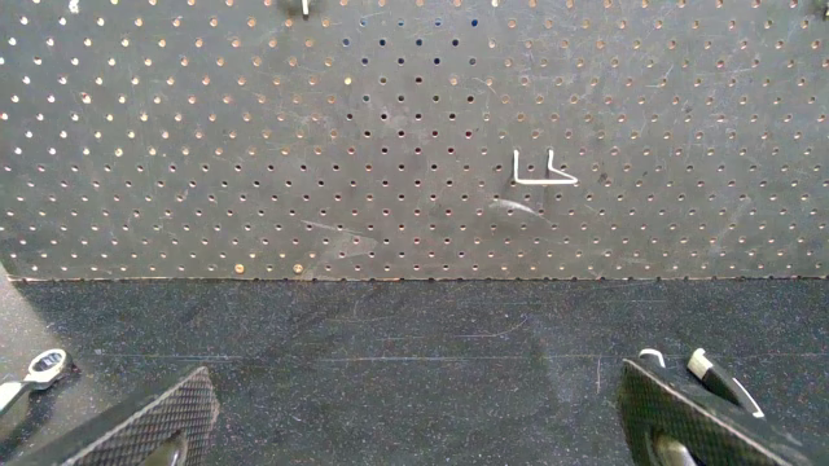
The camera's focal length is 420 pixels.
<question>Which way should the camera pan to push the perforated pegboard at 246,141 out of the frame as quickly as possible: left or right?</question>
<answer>right</answer>
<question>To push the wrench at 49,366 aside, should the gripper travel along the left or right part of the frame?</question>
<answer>left</answer>
